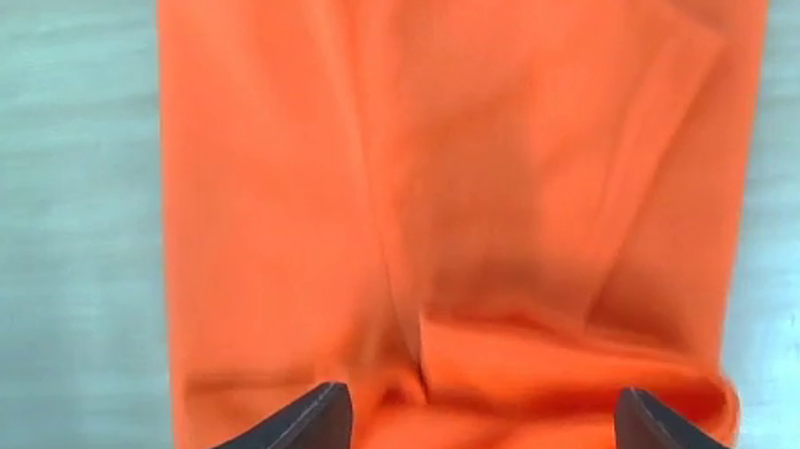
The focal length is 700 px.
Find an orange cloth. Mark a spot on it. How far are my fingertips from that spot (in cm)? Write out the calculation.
Where the fingertips would meet: at (478, 403), depth ≈ 14.9 cm
Orange cloth: at (459, 115), depth ≈ 24.7 cm
Ahead = object depth − fingertip depth = 24.7 − 14.9 = 9.8 cm
Right of the fingertips ≈ -0.9 cm
Down from the fingertips ≈ -9.1 cm
Total distance = √(ahead² + right² + down²) = √(9.8² + (-0.9)² + (-9.1)²) = 13.4 cm
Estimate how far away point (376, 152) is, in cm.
25.4
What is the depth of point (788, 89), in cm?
23.8
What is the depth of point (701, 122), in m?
0.24
